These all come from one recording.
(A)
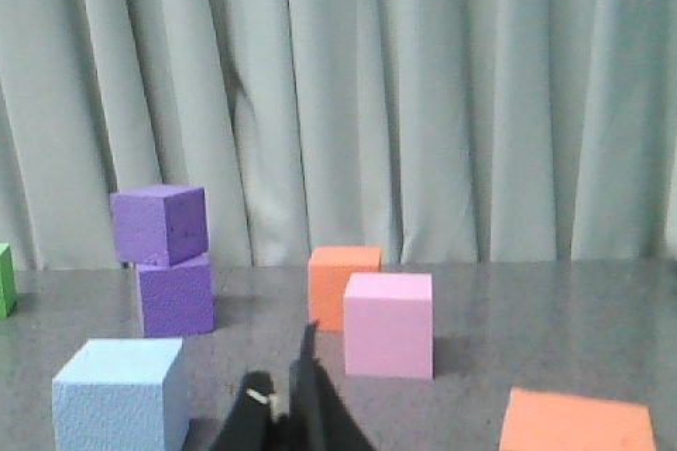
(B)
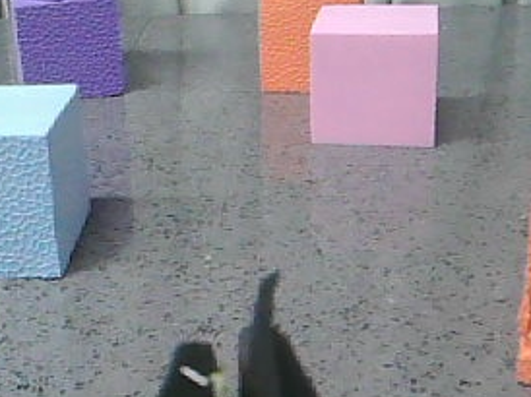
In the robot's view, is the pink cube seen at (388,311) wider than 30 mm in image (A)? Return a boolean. True
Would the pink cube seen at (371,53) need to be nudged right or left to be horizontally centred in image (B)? left
